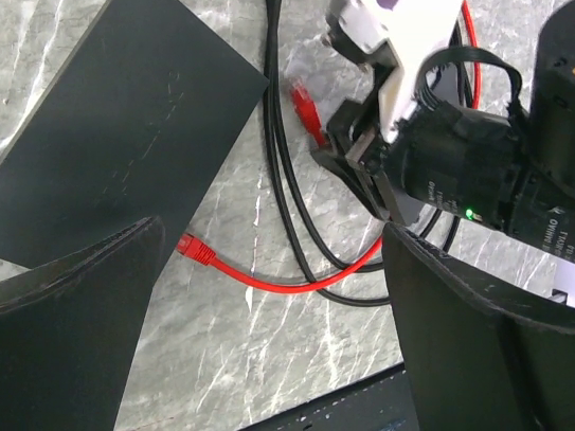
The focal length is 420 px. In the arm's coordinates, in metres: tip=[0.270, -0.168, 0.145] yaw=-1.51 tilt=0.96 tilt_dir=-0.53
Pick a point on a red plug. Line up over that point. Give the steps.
Red plug: pixel (305, 108)
Going straight down, the gripper lands at: (158, 189)
Gap right in the picture ≈ 0.118 m
Gap up in the picture ≈ 0.048 m
Picture right, in the arm's axes = (cos(yaw), sin(yaw)) = (cos(-1.51), sin(-1.51)) = (0.061, -0.998)
Picture up, in the arm's axes = (-sin(yaw), cos(yaw)) = (0.998, 0.061)
Move = gap right * picture right + gap up * picture up = 0.118 * (0.061, -0.998) + 0.048 * (0.998, 0.061) = (0.055, -0.115) m
Goal = tip + move = (0.270, -0.168) + (0.055, -0.115) = (0.325, -0.283) m
Distance to move = sqrt(0.055^2 + (-0.115)^2) = 0.127 m
Lined up to begin with (within 0.02 m)? 0.127 >= 0.02, so no
